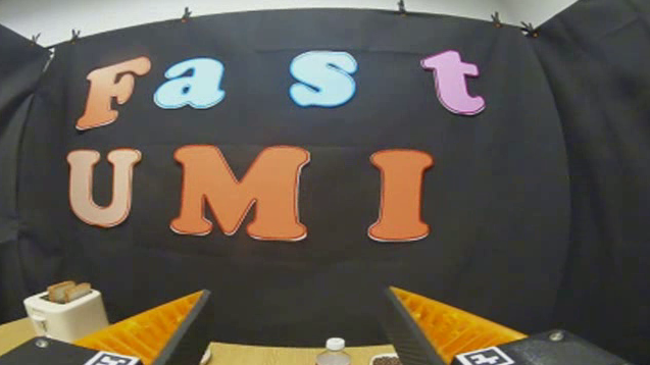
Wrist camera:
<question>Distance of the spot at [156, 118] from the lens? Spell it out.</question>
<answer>Eighty-six centimetres</answer>
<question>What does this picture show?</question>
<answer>A wide-angle view past two black and orange gripper fingers shows a table with a white toaster holding bread and a bottle, in front of a black curtain with colourful letters on it.</answer>
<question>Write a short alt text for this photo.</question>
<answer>Gripper fingers reach over a table before a black backdrop with large colourful letters.</answer>
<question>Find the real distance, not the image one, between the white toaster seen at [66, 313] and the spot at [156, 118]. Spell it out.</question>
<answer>Sixty-five centimetres</answer>
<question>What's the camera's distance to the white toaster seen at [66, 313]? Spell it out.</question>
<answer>Fifty centimetres</answer>
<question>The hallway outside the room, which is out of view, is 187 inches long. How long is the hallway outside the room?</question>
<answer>The hallway is 187 inches long.</answer>
